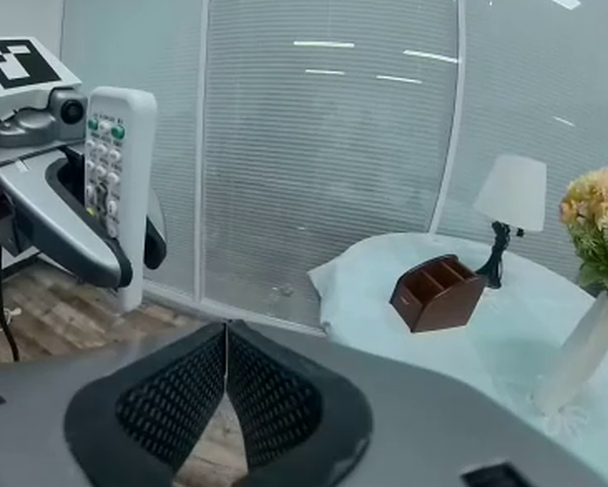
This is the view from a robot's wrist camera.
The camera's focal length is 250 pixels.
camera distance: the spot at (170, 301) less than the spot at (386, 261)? No.
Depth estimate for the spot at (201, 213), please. The spot at (201, 213) sits about 118.9 centimetres away.
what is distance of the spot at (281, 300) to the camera The spot at (281, 300) sits about 138.0 centimetres away.
